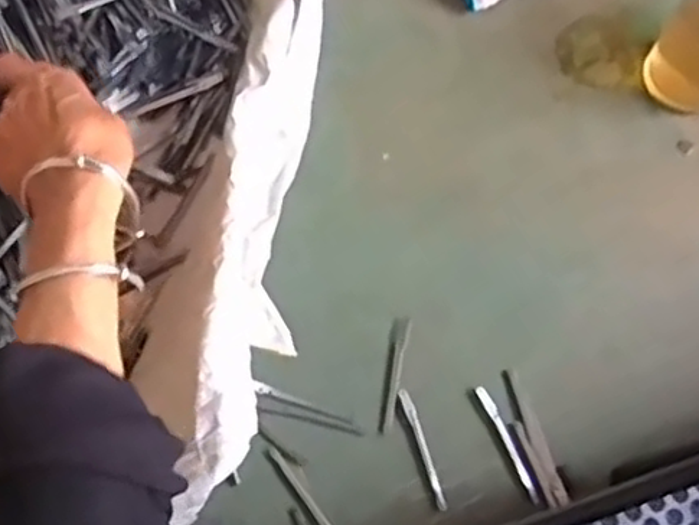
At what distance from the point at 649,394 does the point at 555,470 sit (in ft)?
0.221

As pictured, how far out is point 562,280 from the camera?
51.9 centimetres

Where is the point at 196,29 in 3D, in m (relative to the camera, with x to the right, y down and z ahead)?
(-0.095, -0.145, 0.537)

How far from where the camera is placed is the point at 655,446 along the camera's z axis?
18.92 inches

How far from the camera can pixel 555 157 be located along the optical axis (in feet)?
1.804

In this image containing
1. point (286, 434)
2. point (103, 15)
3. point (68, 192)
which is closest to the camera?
point (68, 192)

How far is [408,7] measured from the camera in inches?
23.10

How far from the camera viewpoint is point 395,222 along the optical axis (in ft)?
1.736

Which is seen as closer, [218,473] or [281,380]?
[218,473]

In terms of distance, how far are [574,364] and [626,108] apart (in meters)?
0.174

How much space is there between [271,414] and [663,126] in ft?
0.985

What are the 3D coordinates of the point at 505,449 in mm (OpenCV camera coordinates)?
(84, 102, 487)

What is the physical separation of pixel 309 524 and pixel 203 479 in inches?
2.98

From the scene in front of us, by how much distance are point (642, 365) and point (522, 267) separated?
0.084 metres

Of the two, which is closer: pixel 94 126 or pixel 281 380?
pixel 94 126

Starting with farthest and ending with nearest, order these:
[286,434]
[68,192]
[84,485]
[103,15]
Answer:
[103,15], [286,434], [68,192], [84,485]

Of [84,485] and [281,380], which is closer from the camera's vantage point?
[84,485]

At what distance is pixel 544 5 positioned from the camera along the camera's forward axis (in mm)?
591

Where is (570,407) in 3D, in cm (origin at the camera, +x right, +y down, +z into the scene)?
(12.0, 8.0, 49.4)

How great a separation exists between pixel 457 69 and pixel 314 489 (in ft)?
0.918

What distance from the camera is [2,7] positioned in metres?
0.492

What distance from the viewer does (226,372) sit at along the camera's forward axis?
17.18 inches

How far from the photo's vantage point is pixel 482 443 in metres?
0.488
